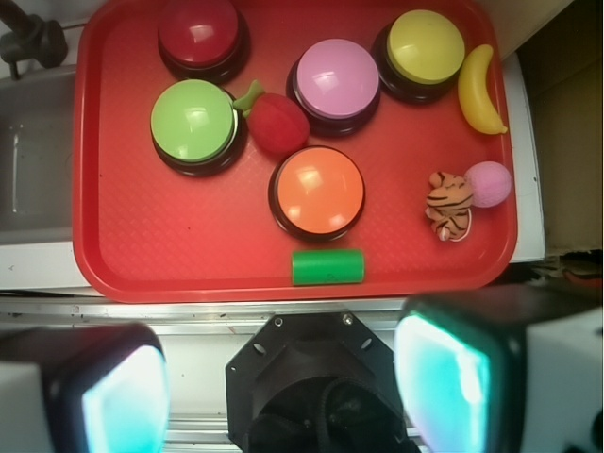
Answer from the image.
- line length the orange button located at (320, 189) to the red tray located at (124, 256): 0.195 m
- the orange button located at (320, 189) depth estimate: 0.261 m
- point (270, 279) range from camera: 0.291 m
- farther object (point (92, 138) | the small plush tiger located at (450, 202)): Point (92, 138)
